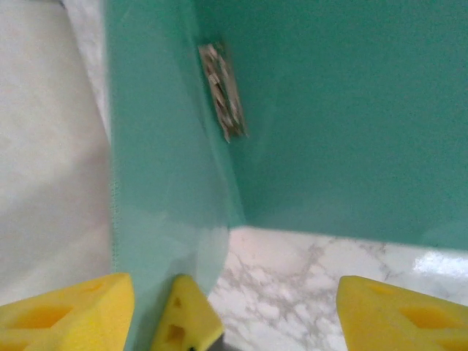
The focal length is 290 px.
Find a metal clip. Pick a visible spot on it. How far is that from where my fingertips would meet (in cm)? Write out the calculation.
Where the fingertips would meet: pixel (235, 288), depth ~ 9.3 cm
Metal clip: pixel (215, 60), depth ~ 27.6 cm
Ahead = object depth - fingertip depth = 27.6 - 9.3 = 18.3 cm
Right of the fingertips ~ -1.8 cm
Down from the fingertips ~ -14.9 cm
Straight-line distance = sqrt(ahead**2 + right**2 + down**2) = sqrt(18.3**2 + (-1.8)**2 + (-14.9)**2) = 23.7 cm
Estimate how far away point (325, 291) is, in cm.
28.5
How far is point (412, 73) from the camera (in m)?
0.18
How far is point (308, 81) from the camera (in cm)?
23.0
